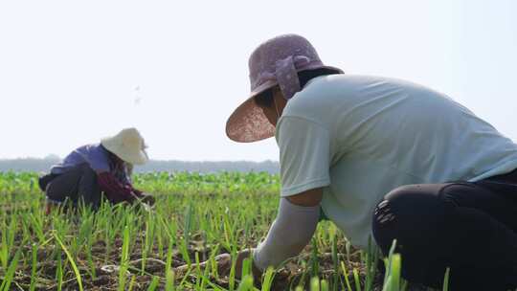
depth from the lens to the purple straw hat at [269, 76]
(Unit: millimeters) It's 2381 millimeters away.
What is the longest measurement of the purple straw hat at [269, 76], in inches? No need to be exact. I make the purple straw hat at [269, 76] about 15 inches.
